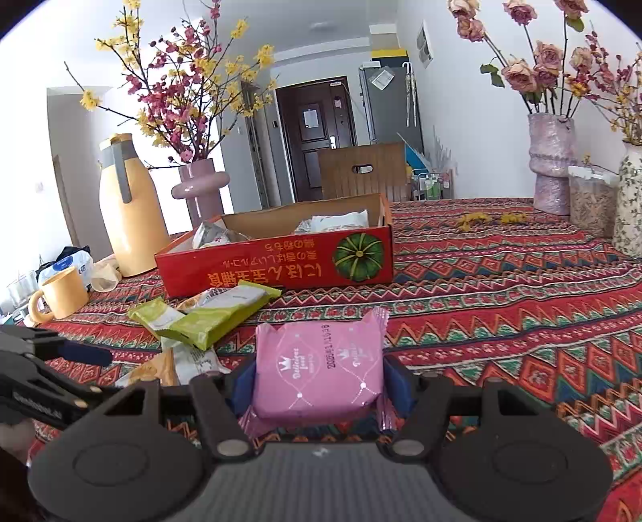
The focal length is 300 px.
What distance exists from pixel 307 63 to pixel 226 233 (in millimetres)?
4563

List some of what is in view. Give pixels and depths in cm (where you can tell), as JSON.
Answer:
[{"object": "yellow jug", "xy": [131, 209], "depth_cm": 50.1}, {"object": "yellow mug", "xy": [60, 297]}, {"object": "patterned tablecloth", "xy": [502, 305], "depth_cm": 26.2}, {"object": "pink snack packet", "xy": [319, 372], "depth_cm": 11.6}, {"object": "mauve vase", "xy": [201, 193], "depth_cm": 62.2}]

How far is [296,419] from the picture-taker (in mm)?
107

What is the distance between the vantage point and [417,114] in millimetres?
2602

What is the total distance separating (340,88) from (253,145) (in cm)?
186.7

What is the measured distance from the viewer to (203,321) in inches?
10.14

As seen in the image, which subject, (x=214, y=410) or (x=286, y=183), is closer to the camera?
(x=214, y=410)

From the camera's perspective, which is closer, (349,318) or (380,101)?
(349,318)

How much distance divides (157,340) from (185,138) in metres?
0.494

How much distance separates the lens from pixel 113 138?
439 millimetres

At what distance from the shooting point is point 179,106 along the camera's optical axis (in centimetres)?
48.9

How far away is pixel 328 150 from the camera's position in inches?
49.64

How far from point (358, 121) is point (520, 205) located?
4295mm

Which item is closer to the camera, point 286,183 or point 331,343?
point 331,343

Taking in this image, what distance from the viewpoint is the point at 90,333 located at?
1.124 ft

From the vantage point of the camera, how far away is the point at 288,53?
342.7 centimetres

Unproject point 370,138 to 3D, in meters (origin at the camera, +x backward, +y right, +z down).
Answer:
(-2.863, 0.518, -1.611)

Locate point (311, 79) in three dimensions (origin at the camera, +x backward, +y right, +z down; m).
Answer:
(-3.715, -0.163, -3.193)
